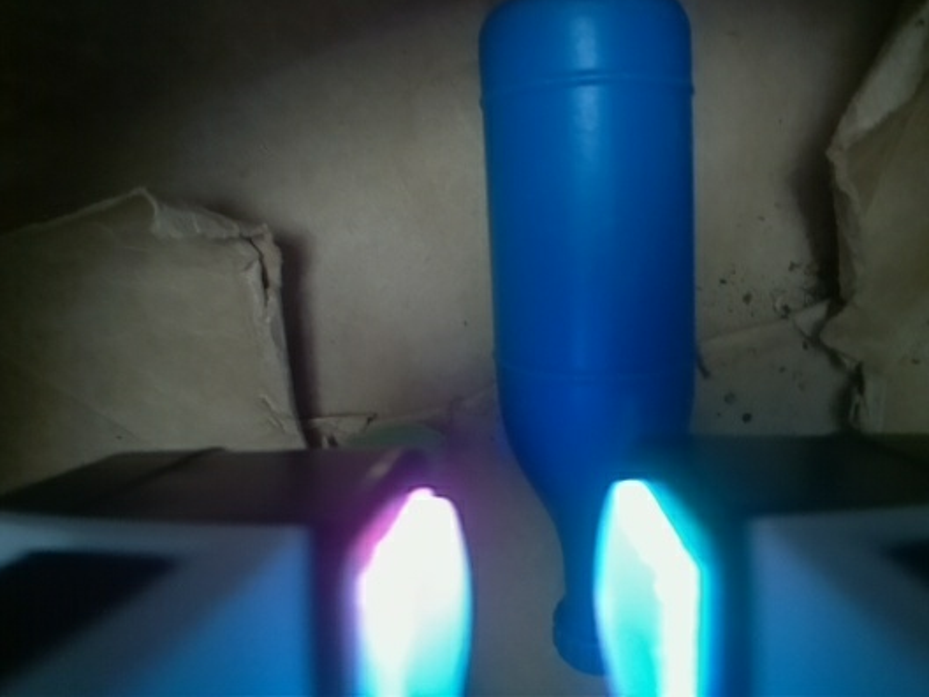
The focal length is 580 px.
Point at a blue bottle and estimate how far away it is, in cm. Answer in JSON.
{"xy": [583, 62], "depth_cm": 8.2}
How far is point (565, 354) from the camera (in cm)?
8.7
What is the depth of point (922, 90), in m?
0.099
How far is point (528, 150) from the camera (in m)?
0.087
